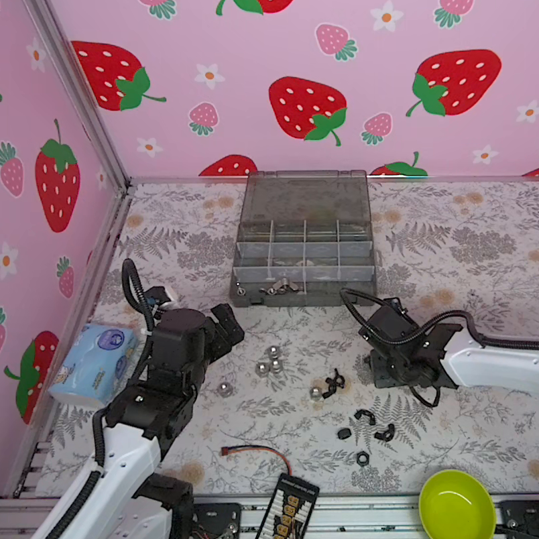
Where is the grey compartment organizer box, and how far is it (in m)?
(308, 240), 1.121 m
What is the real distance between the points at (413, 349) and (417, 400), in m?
0.123
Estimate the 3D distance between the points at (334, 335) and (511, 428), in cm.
35.8
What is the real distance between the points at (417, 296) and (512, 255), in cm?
24.6
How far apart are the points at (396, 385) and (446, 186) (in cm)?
58.1
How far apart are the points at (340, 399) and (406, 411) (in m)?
0.119
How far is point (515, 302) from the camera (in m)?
1.020
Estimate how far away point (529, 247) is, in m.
1.109
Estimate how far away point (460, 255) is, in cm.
109.4
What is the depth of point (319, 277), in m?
1.039
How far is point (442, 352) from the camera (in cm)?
64.0
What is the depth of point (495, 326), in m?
0.979
